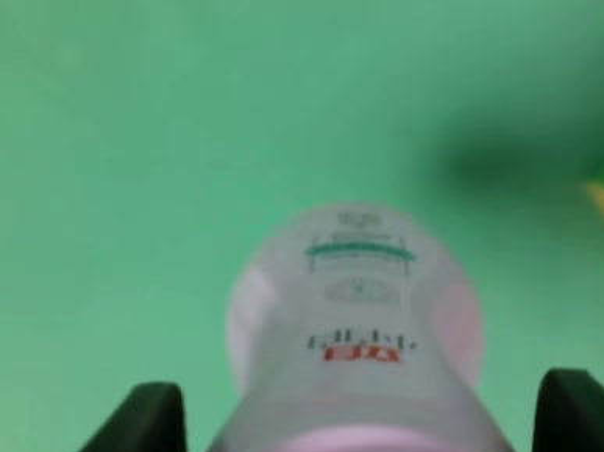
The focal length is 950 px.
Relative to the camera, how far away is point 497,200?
0.337 m

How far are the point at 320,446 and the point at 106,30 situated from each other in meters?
0.241

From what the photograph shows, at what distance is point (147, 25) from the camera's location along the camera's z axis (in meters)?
0.312

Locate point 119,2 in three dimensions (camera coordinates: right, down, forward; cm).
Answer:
(-6.0, -7.3, 31.0)

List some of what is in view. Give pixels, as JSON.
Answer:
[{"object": "bottle", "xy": [358, 354]}]

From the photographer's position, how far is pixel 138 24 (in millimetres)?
312

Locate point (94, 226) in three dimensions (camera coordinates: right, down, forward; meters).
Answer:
(-0.071, 0.000, 0.325)

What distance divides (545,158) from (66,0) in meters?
0.172

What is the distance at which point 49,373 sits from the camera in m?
0.335

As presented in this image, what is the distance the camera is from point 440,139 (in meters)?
0.330

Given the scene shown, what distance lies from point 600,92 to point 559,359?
0.099 metres

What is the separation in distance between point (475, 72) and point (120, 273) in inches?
5.54

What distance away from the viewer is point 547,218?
13.40 inches

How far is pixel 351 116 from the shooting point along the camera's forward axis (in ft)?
1.067

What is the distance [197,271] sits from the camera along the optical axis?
332 millimetres
